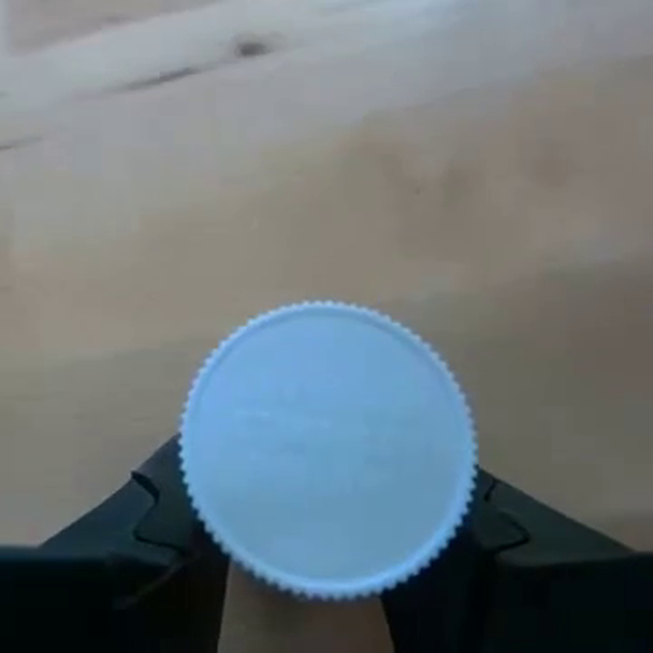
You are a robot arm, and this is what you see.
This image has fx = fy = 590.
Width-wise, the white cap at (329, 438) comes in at 0.03 m.
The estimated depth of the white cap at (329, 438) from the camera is 0.06 m.
